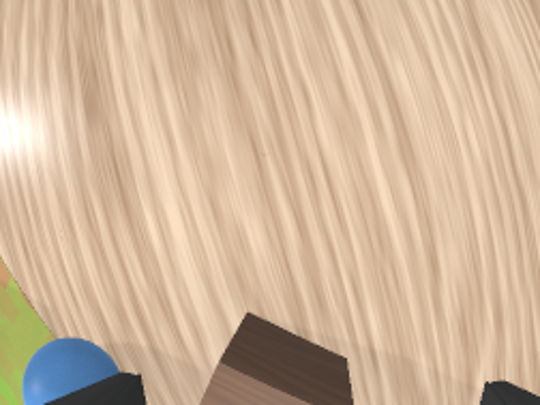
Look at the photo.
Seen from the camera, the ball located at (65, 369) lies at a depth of 10.2 cm.
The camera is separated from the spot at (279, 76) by 12.1 cm.
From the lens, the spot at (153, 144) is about 12.8 cm away.
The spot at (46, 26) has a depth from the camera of 13.5 cm.
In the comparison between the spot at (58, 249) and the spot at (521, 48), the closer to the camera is the spot at (521, 48).
